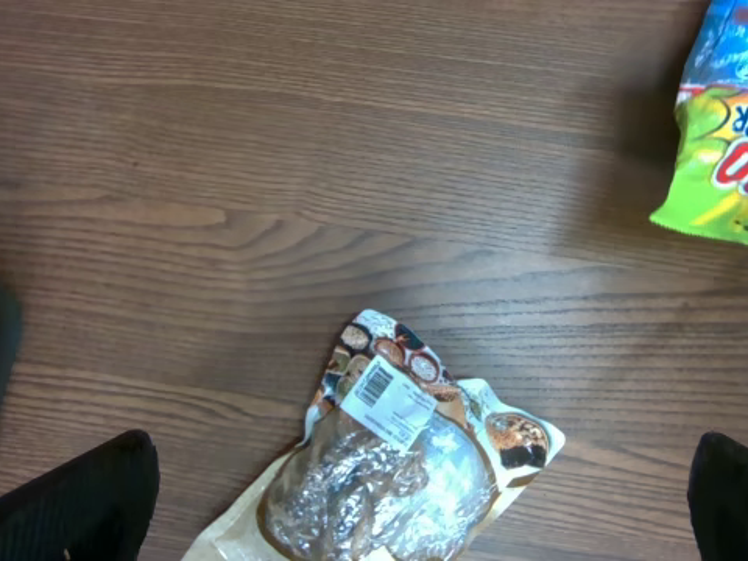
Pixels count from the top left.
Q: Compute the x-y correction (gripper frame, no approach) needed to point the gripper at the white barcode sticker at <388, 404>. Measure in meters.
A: 0.018 to the left, 0.129 down
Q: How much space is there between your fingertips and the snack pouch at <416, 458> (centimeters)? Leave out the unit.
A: 21.8
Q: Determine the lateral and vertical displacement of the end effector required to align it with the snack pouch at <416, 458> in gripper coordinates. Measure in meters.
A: 0.001 to the left, 0.155 down
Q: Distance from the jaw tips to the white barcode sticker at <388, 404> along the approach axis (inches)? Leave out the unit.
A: 6.8
